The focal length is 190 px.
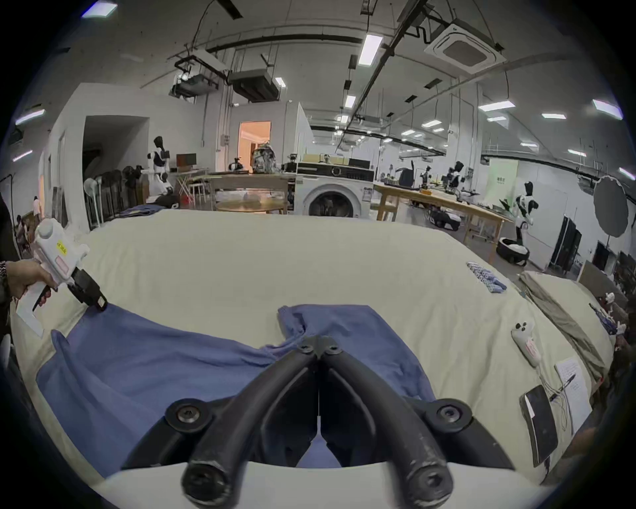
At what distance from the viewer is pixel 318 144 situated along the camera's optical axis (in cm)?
736.4

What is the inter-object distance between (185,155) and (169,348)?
590.3 cm

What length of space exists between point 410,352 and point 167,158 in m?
4.434

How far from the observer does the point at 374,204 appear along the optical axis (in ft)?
4.823

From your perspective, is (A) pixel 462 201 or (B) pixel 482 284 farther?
(A) pixel 462 201

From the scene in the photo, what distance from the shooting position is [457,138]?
429.4cm

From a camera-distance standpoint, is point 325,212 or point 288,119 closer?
point 325,212

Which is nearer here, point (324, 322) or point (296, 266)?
point (324, 322)

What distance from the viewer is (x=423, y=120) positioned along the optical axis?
5.970 m

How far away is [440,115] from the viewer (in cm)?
504.0

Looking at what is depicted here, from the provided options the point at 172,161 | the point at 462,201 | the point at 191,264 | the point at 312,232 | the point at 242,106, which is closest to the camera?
the point at 191,264

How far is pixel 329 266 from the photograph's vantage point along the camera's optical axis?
0.490 metres

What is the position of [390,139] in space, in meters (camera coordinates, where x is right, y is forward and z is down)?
(3.060, 6.669, -4.871)

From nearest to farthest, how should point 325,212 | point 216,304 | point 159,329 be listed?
point 159,329 < point 216,304 < point 325,212

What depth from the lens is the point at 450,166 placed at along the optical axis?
494.0 centimetres

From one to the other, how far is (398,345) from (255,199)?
197.2 centimetres

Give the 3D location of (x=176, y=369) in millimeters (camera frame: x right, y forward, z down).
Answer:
(-203, 185, 164)

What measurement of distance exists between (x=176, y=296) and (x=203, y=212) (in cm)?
74.8

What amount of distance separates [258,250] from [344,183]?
1.008 m

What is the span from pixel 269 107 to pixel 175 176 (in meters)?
3.734

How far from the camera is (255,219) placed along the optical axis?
84.6cm

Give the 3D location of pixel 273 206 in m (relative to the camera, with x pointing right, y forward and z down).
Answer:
(-0.415, 1.706, -0.454)

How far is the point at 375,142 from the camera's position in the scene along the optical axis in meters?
6.886
